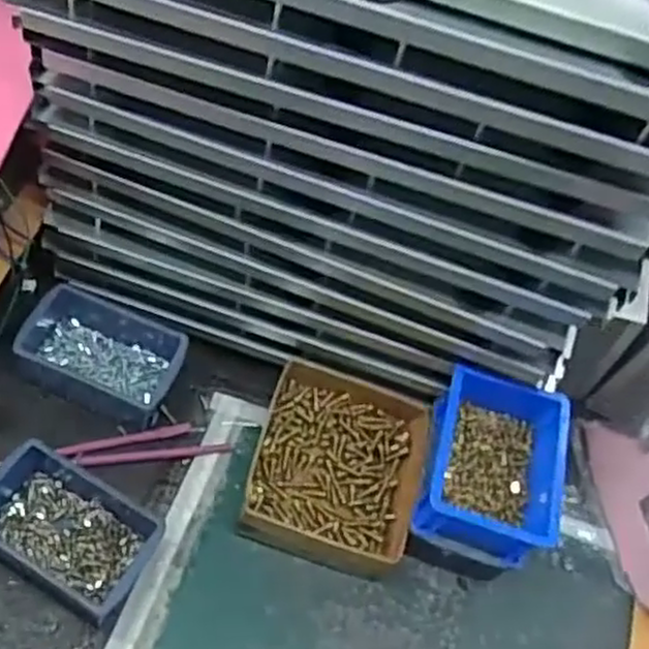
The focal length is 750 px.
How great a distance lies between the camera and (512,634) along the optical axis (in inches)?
25.64

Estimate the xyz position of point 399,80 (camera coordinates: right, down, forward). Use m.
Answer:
(0.042, -0.154, 0.529)

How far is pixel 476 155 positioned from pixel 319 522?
313 mm

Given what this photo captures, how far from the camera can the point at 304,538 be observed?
24.23 inches

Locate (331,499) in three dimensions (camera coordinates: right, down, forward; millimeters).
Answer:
(4, 156, 663)

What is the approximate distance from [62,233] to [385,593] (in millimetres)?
442

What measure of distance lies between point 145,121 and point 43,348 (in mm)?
234

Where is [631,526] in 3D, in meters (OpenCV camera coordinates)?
(0.271, 0.188, 0.731)

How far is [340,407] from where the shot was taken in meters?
0.718

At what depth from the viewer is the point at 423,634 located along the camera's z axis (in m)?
0.621

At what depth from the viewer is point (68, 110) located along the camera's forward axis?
0.623 m

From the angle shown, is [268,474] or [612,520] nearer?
[268,474]

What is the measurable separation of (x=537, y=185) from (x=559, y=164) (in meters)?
0.021

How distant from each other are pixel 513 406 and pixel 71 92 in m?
0.455

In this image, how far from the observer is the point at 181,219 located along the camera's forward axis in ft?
2.212

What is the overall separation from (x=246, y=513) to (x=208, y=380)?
0.165 m

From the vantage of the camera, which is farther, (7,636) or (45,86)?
(45,86)

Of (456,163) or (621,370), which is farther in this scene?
(621,370)

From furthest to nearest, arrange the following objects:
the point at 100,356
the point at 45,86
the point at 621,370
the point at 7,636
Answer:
the point at 621,370 > the point at 100,356 > the point at 45,86 > the point at 7,636

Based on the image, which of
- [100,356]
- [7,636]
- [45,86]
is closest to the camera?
[7,636]

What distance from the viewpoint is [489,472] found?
665 millimetres

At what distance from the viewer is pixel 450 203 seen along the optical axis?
585 mm

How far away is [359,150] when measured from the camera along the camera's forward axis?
580 mm
